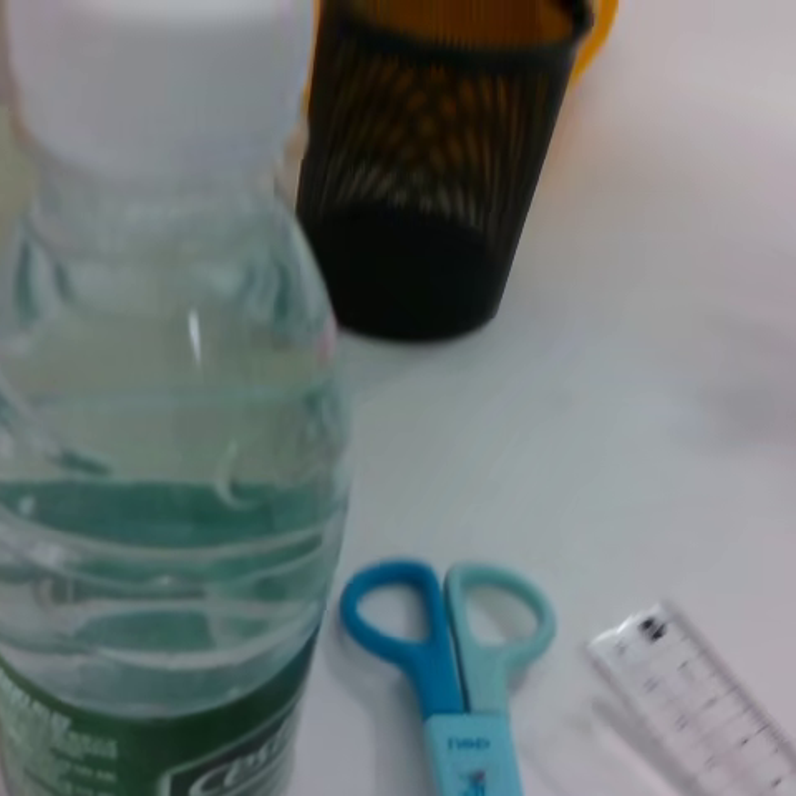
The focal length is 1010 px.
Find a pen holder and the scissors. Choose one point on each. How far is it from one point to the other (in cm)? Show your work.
Pen holder: at (436, 95), depth ≈ 29.2 cm
Scissors: at (460, 675), depth ≈ 24.9 cm
Difference across the image ≈ 15.6 cm
Depth difference = 29.2 − 24.9 = 4.3 cm
Total distance = √(difference across the image² + depth difference²) = √(15.6² + 4.3²) = 16.2 cm
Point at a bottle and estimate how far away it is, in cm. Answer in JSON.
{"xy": [183, 606], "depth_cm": 14.8}
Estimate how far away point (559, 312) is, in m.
0.370
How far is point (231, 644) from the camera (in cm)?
15.5
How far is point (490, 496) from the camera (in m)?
0.301
